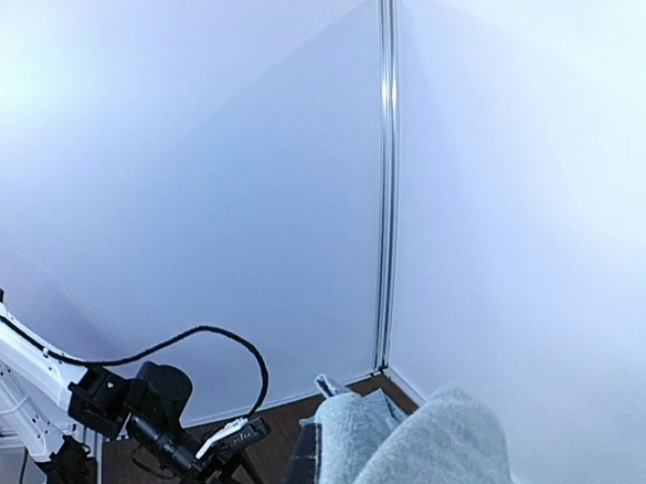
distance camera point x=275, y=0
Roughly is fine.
Looking through the camera, point x=275, y=0 is about 24 inches away.
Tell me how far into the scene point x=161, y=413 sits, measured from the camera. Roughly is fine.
In camera coordinates, point x=161, y=413 has a depth of 15 inches.
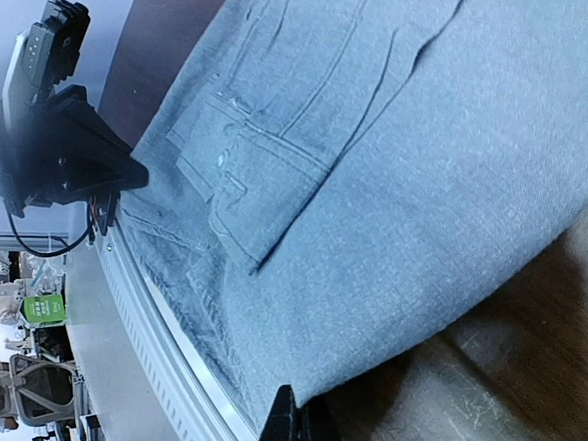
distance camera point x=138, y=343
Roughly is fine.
Looking through the camera, point x=138, y=343 is about 12 inches away.
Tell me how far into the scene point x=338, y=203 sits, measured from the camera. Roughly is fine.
In camera coordinates, point x=338, y=203 has a depth of 5 inches.
